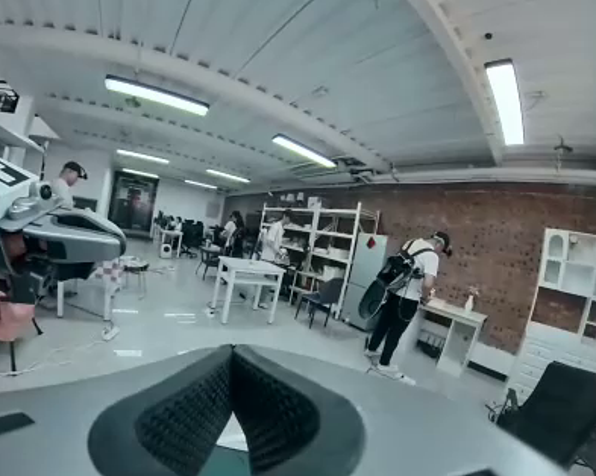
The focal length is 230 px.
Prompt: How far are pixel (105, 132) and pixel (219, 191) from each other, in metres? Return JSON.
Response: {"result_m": 3.31}

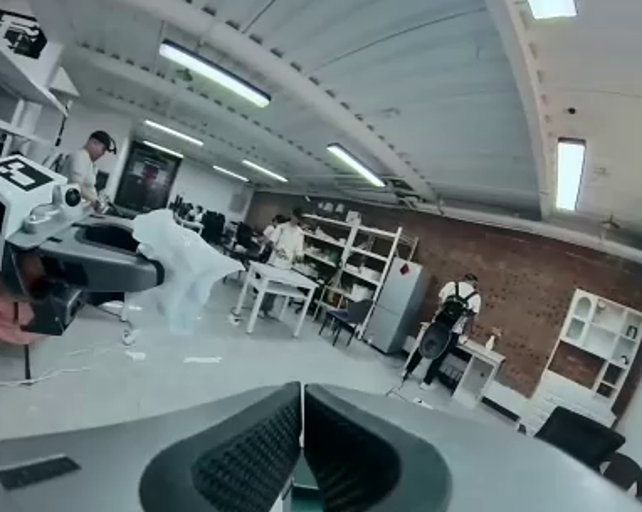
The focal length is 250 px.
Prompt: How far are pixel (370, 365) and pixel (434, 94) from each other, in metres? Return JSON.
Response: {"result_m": 3.24}

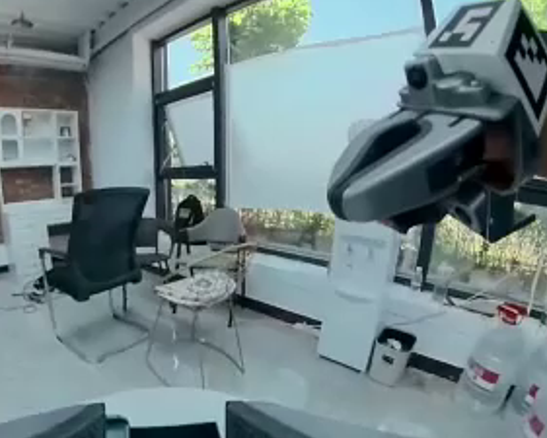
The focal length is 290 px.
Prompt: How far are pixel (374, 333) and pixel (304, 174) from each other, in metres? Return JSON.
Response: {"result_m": 1.36}

